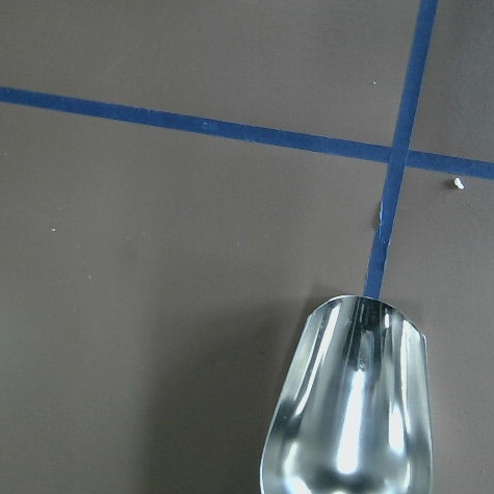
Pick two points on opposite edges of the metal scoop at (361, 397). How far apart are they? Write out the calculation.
Real size ≈ 8.9 cm
Edges: (280, 397), (427, 397)
Size in the image = 427 - 280 = 147 px
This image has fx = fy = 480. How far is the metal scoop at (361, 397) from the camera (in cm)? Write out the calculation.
Depth = focal length × real size / size in the image = 480 × 8.9 / 147 = 29.1 cm
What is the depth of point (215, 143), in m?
0.310
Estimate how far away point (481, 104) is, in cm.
29.1
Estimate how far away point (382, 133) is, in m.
0.298
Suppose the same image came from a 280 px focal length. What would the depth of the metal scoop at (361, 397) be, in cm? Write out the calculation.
Depth = focal length × real size / size in the image = 280 × 8.9 / 147 = 17.0 cm
